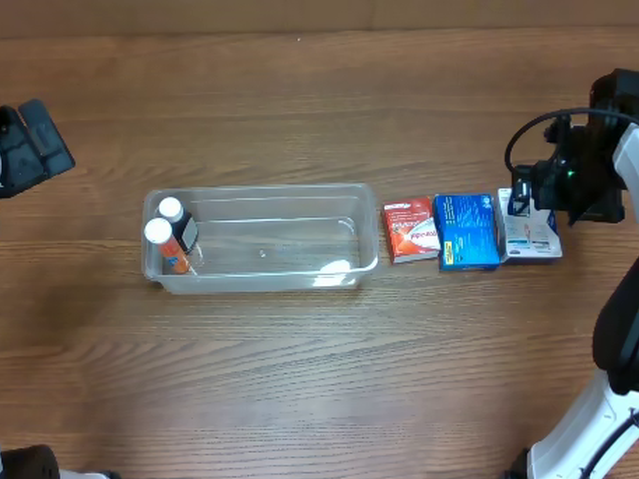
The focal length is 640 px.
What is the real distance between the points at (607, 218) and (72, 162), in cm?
65.2
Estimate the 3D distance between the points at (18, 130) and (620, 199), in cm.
72.4
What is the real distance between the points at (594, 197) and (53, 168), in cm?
61.1
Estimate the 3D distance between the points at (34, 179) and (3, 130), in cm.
4.8
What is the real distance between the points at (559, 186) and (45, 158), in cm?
60.1
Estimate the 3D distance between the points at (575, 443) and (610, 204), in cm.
34.0
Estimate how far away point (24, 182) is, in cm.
54.4
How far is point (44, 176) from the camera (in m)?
0.55
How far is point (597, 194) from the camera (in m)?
0.76
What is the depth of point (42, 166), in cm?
54.4
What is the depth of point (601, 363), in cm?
53.8
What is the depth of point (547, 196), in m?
0.80
